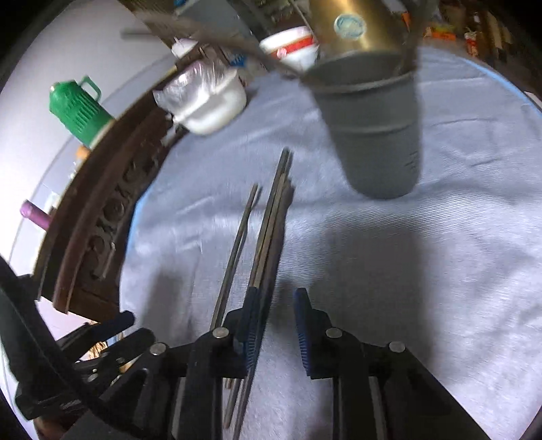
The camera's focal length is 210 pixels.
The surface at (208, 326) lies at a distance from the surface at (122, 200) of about 0.446 meters.
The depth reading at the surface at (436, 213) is 0.121 meters.
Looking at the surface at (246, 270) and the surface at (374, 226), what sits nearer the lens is the surface at (374, 226).
